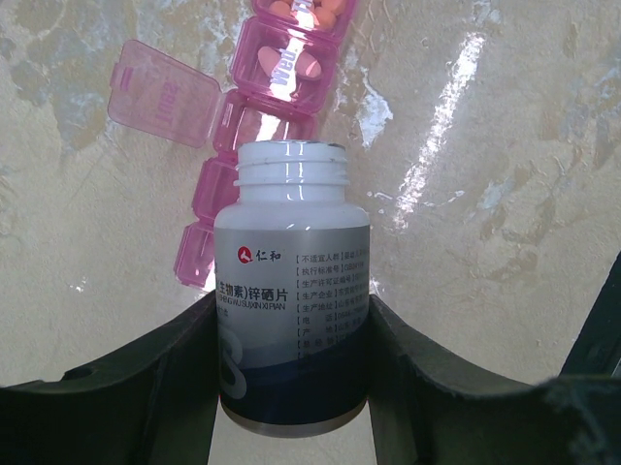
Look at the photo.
### At what distance from the camera does pixel x=177, y=75 appear?
About 13.6 cm.

### Which lies at the greater depth: pixel x=251, y=82 or pixel x=19, y=167?
Pixel x=19, y=167 is further.

### Need to know the nearer one: pixel x=158, y=92 or pixel x=95, y=85.
Pixel x=158, y=92 sits closer.

### What distance is pixel x=175, y=358 from the camera at?
Looks like 8.8 cm.

### If I'm looking through this camera, how far away is pixel x=406, y=160?
Close to 17.8 cm.

